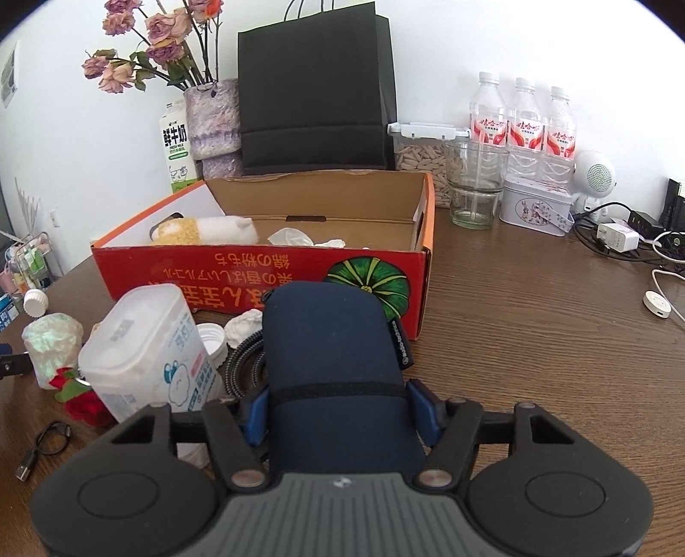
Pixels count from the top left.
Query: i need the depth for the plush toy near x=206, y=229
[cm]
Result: 31.6 cm
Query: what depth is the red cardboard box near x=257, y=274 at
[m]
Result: 0.212 m
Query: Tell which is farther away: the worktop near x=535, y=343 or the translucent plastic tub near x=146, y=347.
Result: the worktop
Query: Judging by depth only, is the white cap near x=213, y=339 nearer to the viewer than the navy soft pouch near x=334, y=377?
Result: nope
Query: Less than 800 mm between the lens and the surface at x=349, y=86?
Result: yep
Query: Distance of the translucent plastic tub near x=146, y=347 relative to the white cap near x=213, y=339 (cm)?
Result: 9.9 cm
